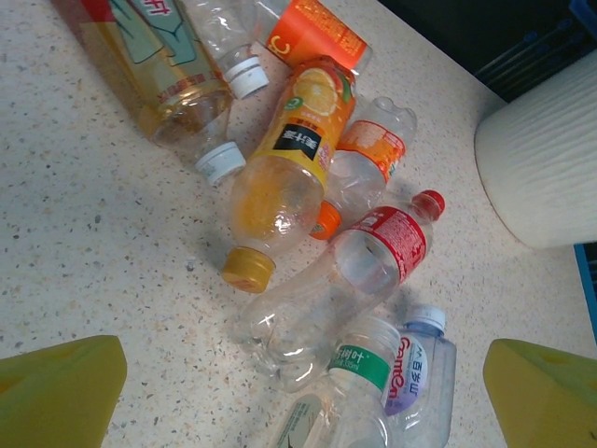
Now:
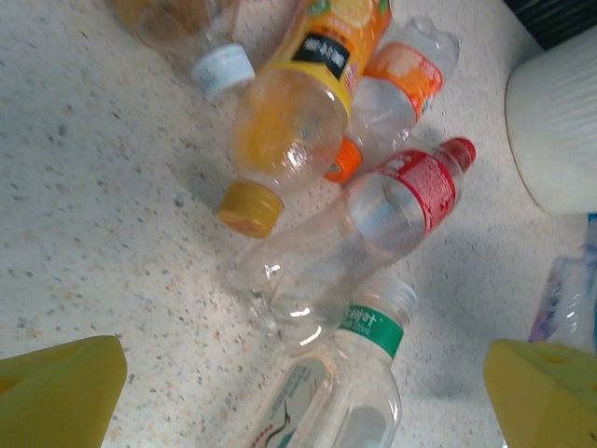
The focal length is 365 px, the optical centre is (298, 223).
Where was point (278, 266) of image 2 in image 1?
[274, 315]
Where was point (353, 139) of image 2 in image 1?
[331, 203]
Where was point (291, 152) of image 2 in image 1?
[277, 221]
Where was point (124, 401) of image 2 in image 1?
[150, 441]
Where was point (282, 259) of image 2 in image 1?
[278, 308]
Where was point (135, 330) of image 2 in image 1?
[158, 378]
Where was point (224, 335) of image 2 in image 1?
[232, 379]
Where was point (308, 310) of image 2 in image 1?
[300, 350]
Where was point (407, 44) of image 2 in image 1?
[371, 120]
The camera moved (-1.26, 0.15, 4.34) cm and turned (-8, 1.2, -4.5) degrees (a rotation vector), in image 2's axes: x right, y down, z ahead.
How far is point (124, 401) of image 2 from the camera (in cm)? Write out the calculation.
In image 1: (150, 441)
Lens distortion: small
With the camera's turn undone = (150, 441) rotated by (8, -1.2, 4.5) degrees = (137, 367)
Parallax in y = 367 - 401 = -34 px
Pixels from centre = 367 - 223 = 144 px
Depth = (focal length * move down - pixels from centre * move ahead) / parallax = (365 * 0.15 - 144 * 4.34) / (-34) = (54.75 - 624.96) / (-34) = -570.21 / (-34) = 16.8 cm
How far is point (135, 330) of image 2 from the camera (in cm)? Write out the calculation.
In image 1: (158, 378)
Lens distortion: small
With the camera's turn undone = (158, 378) rotated by (8, -1.2, 4.5) degrees = (146, 311)
Parallax in y = 311 - 330 = -19 px
Pixels from centre = 311 - 223 = 88 px
Depth = (focal length * move down - pixels from centre * move ahead) / parallax = (365 * 0.15 - 88 * 4.34) / (-19) = (54.75 - 381.92) / (-19) = -327.17 / (-19) = 17.2 cm
